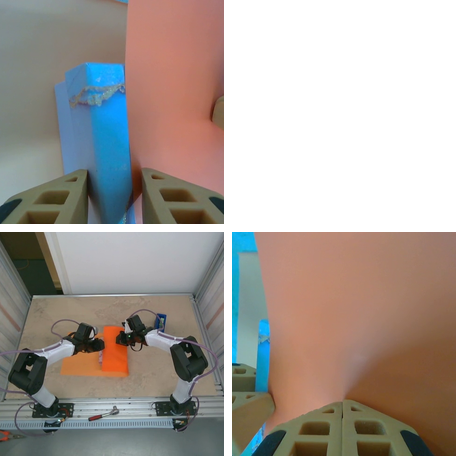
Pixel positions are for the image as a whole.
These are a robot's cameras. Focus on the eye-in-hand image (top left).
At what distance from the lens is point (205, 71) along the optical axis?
11.0 cm

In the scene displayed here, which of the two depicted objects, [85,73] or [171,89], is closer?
[85,73]

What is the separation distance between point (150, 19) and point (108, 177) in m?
0.077

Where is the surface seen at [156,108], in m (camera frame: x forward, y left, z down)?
(0.092, -0.023, -0.002)

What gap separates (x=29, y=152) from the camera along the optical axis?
5.06 inches

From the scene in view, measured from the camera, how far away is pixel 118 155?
78mm

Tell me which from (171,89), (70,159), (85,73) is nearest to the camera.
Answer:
(85,73)

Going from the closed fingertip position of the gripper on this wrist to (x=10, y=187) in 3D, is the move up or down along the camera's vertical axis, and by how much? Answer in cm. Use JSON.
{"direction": "down", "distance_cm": 1.8}

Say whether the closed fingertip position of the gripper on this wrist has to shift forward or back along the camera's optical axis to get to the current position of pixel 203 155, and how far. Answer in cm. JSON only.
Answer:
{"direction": "forward", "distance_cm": 2.0}

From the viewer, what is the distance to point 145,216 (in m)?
0.076

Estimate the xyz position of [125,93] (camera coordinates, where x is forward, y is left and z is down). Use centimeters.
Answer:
(7.7, -0.6, -0.8)

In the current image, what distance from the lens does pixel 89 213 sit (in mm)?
87

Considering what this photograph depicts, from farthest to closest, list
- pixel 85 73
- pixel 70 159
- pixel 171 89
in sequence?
pixel 70 159 > pixel 171 89 > pixel 85 73

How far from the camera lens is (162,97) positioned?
0.094 m

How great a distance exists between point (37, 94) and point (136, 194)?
94mm

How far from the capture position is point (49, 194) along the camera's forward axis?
0.236 ft

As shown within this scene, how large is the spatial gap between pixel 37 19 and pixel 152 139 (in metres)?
0.116

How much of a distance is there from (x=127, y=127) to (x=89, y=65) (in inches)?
1.20

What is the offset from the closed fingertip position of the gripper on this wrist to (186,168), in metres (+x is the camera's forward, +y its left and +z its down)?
(0.012, -0.043, -0.001)

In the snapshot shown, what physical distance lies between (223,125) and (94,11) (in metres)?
0.131

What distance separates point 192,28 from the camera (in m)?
0.102

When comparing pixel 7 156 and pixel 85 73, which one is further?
pixel 7 156

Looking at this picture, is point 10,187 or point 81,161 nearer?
point 81,161

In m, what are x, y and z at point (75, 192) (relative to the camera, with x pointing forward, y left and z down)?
(0.069, 0.014, 0.031)

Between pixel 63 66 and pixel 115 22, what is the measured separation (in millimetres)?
65

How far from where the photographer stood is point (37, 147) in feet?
0.431

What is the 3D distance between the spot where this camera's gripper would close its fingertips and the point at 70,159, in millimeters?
38
